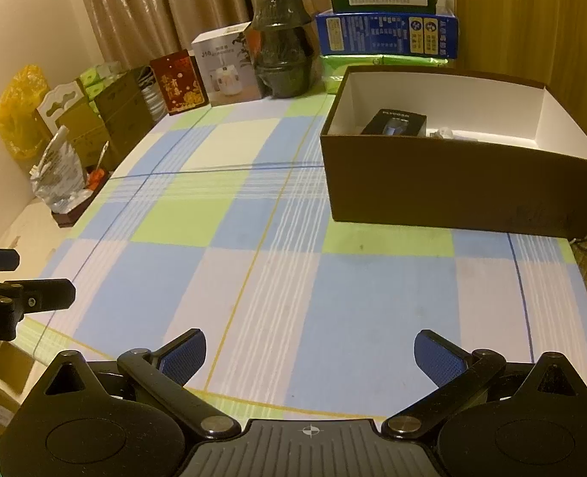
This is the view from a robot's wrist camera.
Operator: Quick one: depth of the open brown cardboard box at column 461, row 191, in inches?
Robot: Looks like 11.9in.
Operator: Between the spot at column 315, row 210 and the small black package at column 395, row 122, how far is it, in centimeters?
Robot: 18.8cm or so.
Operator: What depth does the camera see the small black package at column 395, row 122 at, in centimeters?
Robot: Its depth is about 44.3cm.
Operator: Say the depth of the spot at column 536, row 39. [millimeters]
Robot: 531mm.
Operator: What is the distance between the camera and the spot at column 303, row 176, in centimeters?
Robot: It's 46.8cm away.
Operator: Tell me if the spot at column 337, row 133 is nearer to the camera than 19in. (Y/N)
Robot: Y.
